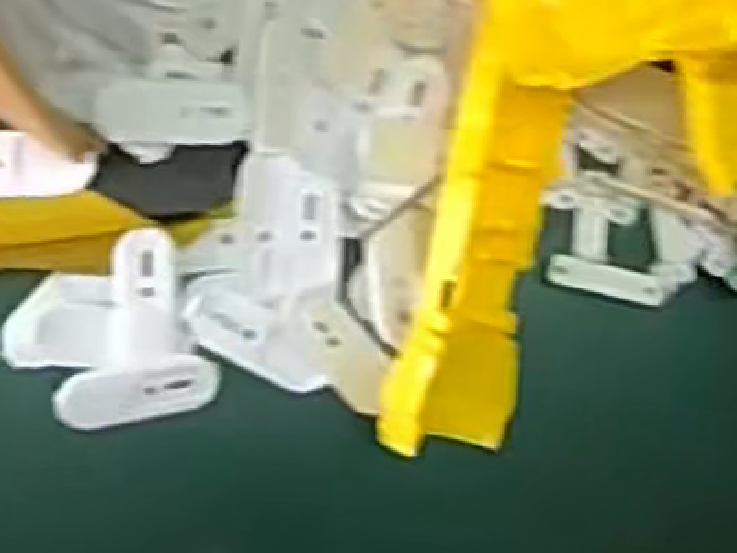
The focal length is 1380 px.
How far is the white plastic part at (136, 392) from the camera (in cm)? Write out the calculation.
Edge pixels: (52, 407), (219, 377)
True size ≈ 5.4 cm
Size in pixels = √((219 - 52)² + (407 - 377)²) = 170 px
Distance = focal length · true size / size in pixels = 1380 · 5.4 / 170 = 43.8 cm
